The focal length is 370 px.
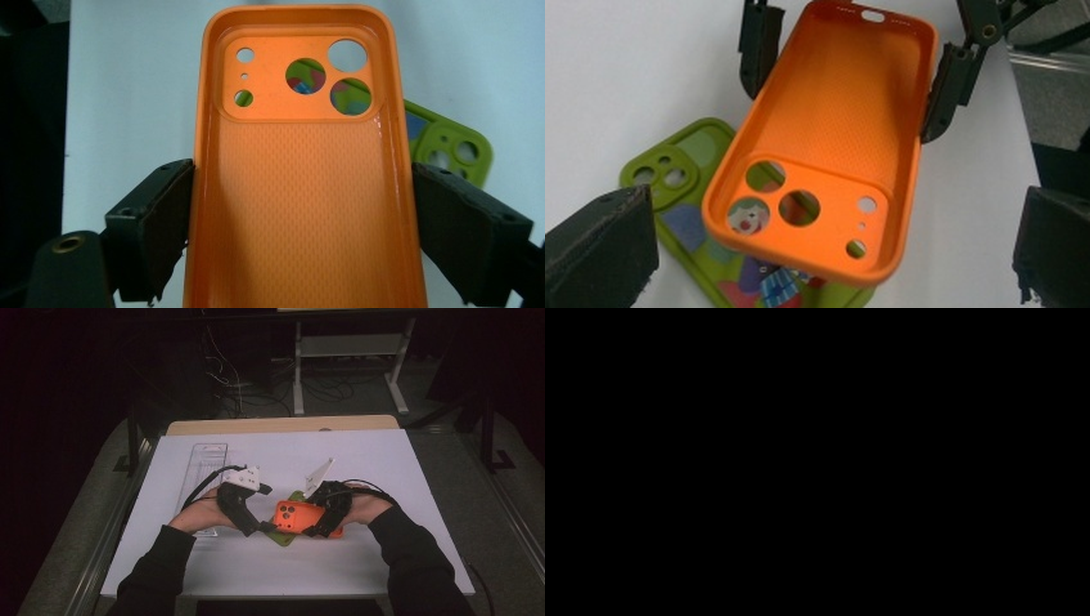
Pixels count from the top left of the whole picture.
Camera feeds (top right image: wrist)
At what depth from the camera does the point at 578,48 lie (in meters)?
0.284

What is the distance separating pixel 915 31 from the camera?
20.9 cm

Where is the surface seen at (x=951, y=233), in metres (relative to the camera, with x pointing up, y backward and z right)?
(-0.049, -0.226, 0.081)

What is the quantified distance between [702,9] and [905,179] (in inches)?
10.21

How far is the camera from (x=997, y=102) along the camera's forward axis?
0.970 feet

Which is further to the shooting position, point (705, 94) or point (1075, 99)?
point (1075, 99)

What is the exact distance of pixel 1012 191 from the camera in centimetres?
24.9

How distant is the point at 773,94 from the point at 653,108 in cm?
12.4

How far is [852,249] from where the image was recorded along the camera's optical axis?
0.465ft

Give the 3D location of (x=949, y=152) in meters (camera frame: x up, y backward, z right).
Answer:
(0.001, -0.262, 0.092)

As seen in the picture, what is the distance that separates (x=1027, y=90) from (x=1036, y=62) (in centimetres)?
18.4

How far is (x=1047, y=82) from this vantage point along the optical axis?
143.5 centimetres

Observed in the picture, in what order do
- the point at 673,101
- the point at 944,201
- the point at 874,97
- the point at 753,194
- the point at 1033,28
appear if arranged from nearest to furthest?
1. the point at 753,194
2. the point at 874,97
3. the point at 944,201
4. the point at 673,101
5. the point at 1033,28

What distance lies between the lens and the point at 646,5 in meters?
0.322

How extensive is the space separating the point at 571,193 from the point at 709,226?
5.34 inches

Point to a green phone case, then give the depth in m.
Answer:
(723, 267), 0.187 m

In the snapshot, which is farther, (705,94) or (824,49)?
(705,94)

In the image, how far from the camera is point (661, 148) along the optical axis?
0.733 feet
